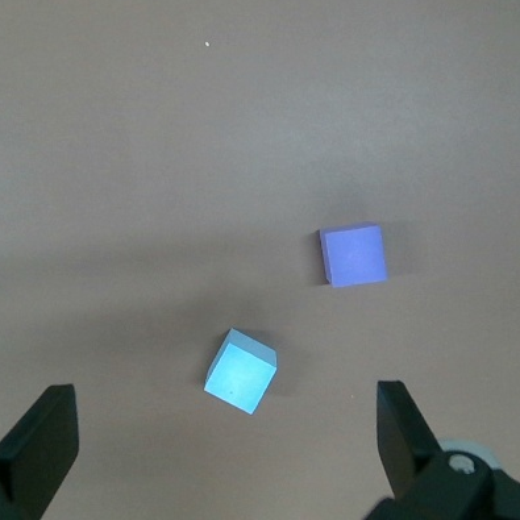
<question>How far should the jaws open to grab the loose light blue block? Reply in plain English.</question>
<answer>About 0.066 m, judging by the image.</answer>
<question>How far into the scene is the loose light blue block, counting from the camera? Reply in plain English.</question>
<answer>Close to 0.552 m.</answer>
